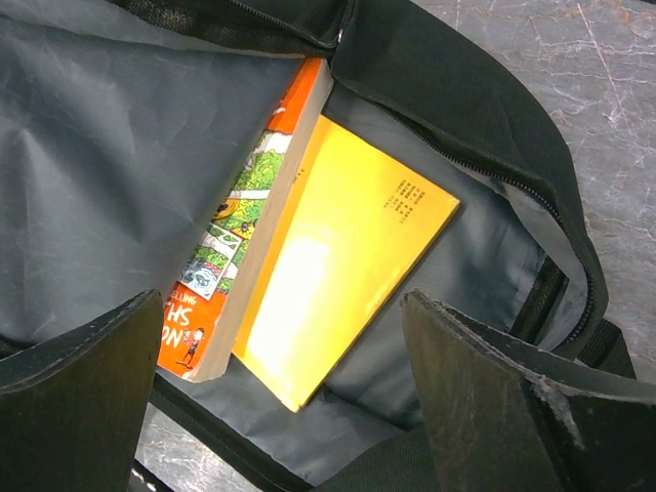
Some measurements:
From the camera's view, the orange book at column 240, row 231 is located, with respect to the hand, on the left.
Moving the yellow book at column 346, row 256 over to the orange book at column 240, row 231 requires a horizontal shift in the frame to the left.
